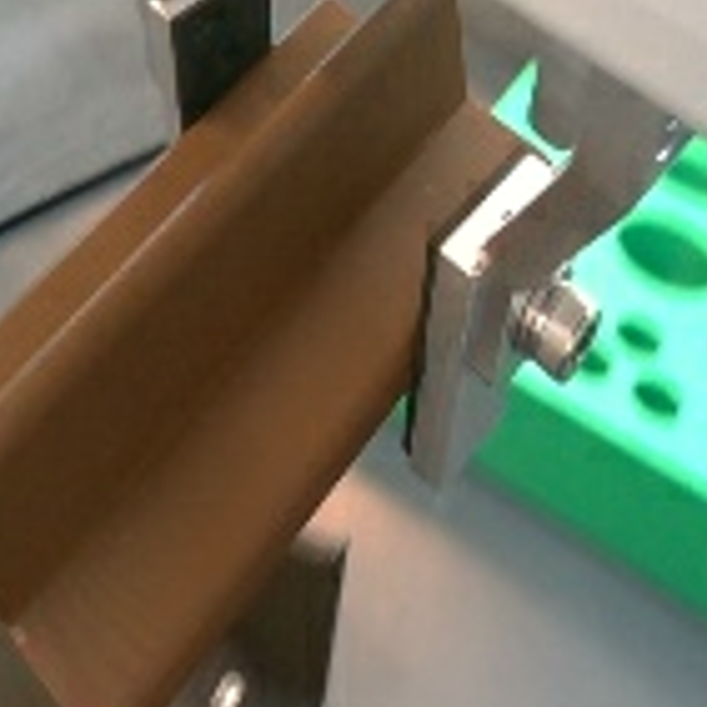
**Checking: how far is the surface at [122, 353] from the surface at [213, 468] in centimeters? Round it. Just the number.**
2

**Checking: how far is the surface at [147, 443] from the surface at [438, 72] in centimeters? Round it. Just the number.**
8

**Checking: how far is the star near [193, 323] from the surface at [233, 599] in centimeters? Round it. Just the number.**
3

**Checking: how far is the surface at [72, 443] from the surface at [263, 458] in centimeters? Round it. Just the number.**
3

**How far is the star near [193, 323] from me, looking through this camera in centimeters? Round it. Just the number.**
13

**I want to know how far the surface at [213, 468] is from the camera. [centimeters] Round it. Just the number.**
13

